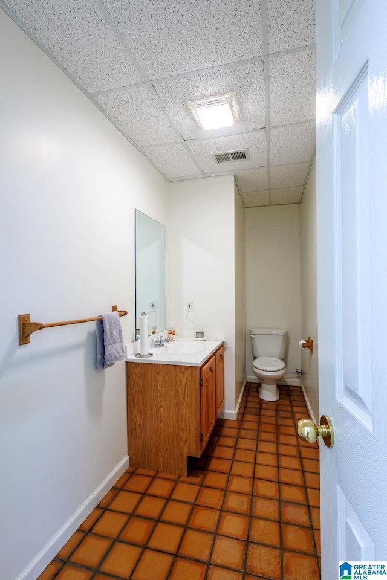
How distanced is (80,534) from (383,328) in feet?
6.18

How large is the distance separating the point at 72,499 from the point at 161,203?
2.40m

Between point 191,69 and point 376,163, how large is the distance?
1.48 m

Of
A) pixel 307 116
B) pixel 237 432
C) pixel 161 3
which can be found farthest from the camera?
pixel 237 432

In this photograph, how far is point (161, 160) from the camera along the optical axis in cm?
252

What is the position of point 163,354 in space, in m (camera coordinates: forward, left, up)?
(2.24, 0.24, -0.52)

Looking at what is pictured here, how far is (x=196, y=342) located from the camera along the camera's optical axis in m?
2.69

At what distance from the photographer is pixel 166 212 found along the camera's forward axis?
9.60 feet

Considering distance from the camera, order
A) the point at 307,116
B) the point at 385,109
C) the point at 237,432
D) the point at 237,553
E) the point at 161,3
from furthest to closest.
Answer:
the point at 237,432
the point at 307,116
the point at 237,553
the point at 161,3
the point at 385,109

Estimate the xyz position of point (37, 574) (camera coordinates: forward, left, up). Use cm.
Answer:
(126, 70, -129)

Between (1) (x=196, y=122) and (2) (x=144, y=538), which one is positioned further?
(1) (x=196, y=122)

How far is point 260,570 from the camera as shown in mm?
1295

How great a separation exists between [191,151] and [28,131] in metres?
1.39

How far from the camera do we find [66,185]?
1.50 metres

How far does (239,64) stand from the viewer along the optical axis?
1.46 metres

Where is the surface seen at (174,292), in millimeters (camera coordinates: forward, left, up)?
(2986, 204, -23)

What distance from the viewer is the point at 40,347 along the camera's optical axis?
52.6 inches

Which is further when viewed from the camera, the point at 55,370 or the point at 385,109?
the point at 55,370

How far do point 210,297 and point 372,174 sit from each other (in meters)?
2.45

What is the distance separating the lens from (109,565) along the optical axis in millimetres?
1321

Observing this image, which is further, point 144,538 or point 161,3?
point 144,538

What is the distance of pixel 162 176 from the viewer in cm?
285

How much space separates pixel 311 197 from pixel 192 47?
173 cm
